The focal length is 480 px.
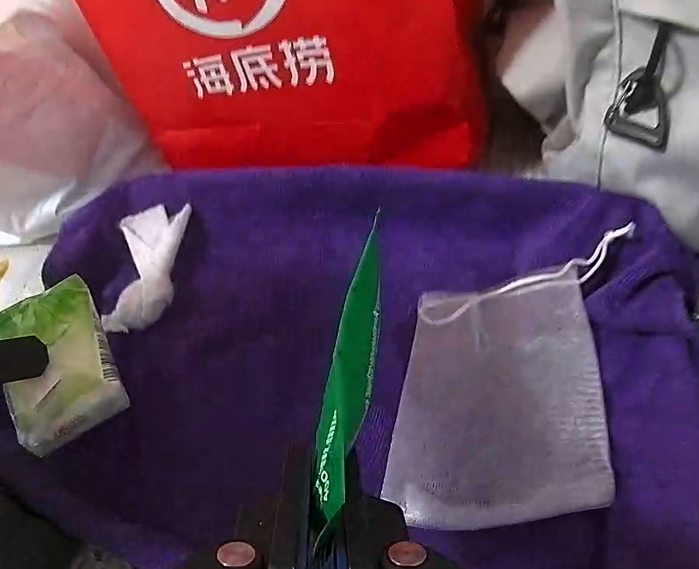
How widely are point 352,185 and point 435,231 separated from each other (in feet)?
0.166

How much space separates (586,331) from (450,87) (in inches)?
5.42

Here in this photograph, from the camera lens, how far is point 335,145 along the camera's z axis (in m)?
0.274

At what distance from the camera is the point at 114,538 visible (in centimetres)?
14.4

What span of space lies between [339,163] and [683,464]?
0.778ft

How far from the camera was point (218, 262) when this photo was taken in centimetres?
27.3

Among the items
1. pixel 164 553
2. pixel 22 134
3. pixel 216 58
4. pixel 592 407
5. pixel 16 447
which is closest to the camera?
pixel 164 553

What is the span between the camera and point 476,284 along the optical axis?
22.4 cm

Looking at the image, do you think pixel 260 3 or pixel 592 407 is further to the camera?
pixel 260 3

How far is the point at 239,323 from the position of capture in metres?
0.240

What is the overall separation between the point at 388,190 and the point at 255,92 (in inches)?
3.89

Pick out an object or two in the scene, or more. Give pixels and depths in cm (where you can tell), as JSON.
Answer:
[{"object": "pale mesh drawstring pouch", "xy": [505, 399]}, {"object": "knotted white tissue", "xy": [149, 269], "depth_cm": 26.1}, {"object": "red paper bag", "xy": [264, 14], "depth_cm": 21.9}, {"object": "buckle", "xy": [642, 94], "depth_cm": 18.5}]

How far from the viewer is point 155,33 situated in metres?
0.243

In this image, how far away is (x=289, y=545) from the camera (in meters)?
0.069

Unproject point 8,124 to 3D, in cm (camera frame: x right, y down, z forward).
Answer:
(-23.6, -12.2, 26.1)

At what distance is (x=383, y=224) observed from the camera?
0.255 metres

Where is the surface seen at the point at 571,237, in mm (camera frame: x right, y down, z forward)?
(104, -24, 208)

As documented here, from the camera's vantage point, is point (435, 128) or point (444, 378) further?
point (435, 128)
